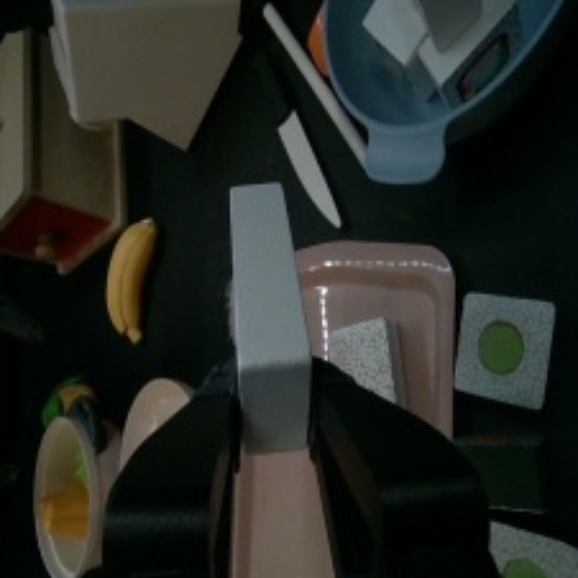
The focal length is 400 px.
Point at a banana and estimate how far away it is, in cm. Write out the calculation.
Pixel: (134, 277)
Opposite edges: (109, 276), (142, 281)
Apparent size = sqrt((142 - 109)**2 + (281 - 276)**2) = 33 px
Real size ~ 3.2 cm
Distance from the camera = focal length * real size / apparent size = 400 * 3.2 / 33 = 38.8 cm
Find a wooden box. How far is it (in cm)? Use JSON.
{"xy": [37, 154], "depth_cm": 37.9}
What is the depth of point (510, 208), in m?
0.204
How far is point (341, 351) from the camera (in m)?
0.236
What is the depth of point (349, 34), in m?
0.229
